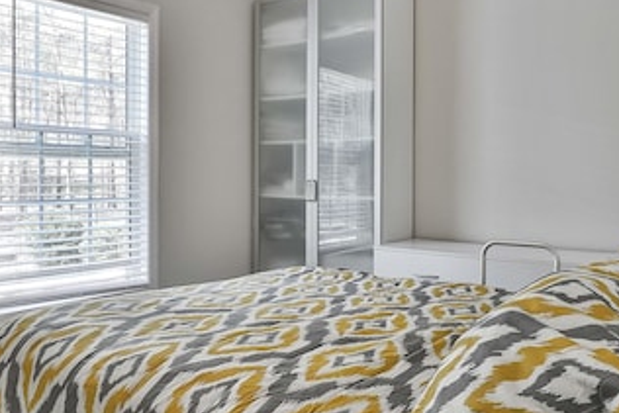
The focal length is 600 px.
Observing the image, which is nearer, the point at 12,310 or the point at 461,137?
the point at 12,310

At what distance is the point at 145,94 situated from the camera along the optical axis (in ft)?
10.9

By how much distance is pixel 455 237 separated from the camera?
355cm

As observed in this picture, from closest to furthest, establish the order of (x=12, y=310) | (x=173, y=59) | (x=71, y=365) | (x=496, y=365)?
1. (x=496, y=365)
2. (x=71, y=365)
3. (x=12, y=310)
4. (x=173, y=59)

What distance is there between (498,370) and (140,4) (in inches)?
114

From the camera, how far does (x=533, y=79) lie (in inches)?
127

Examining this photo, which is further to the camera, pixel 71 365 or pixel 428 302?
pixel 428 302

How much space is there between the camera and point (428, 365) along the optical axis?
1383 millimetres

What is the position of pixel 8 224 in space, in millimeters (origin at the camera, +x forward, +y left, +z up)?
(2813, 1366, -74)

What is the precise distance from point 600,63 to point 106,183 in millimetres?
2609

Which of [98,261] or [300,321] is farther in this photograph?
[98,261]

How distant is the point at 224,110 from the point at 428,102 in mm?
1274

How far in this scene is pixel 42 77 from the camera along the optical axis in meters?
2.90

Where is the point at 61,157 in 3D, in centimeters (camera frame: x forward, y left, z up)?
(299, 121, 25)

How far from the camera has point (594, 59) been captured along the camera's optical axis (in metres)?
3.00

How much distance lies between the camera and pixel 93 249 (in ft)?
10.3

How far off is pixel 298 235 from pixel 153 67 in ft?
4.39

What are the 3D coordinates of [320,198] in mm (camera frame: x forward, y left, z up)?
(3717, -72, 54)

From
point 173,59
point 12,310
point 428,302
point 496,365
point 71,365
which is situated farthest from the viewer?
point 173,59

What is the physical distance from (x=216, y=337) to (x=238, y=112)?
249 centimetres

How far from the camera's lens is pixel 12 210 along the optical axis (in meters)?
2.83

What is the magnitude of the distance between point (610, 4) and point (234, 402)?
276 centimetres

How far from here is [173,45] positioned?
11.5 feet
